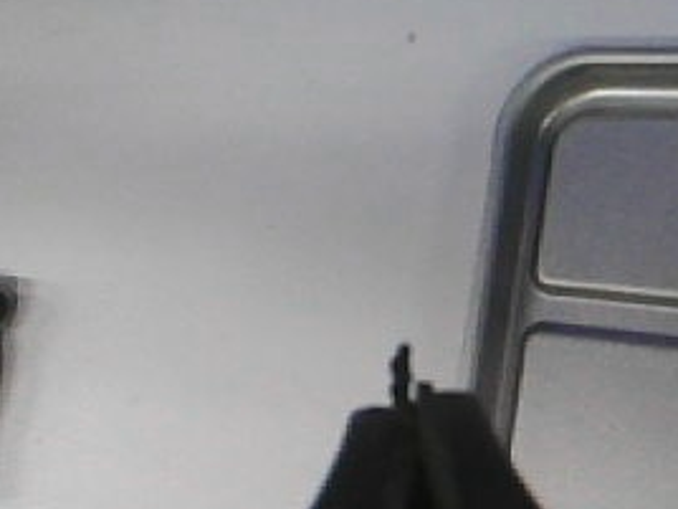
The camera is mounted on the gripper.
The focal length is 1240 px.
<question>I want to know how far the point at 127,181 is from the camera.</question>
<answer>31.5 cm, roughly.</answer>
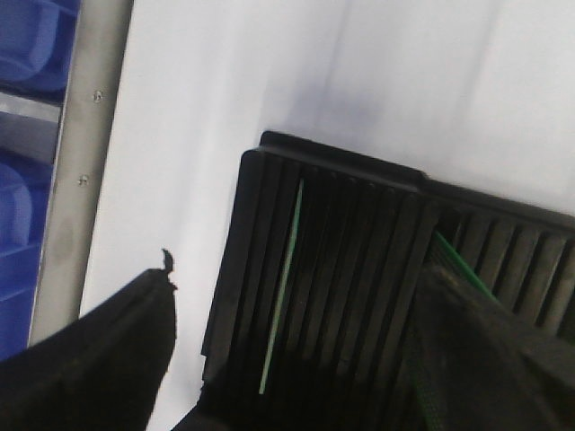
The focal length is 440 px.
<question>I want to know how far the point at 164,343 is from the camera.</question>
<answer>10.5 cm, roughly.</answer>
